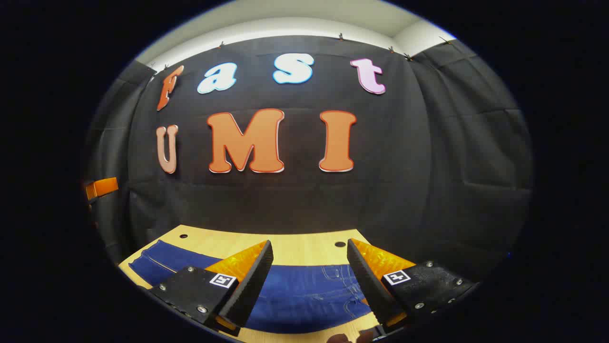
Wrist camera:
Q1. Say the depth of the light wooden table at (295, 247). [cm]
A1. roughly 57.1 cm

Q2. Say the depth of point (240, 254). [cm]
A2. roughly 10.6 cm

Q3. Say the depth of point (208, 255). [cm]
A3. roughly 44.6 cm

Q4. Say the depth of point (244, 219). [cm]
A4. roughly 64.1 cm

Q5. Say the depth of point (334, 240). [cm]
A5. roughly 62.1 cm

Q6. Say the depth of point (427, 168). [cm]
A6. roughly 57.8 cm

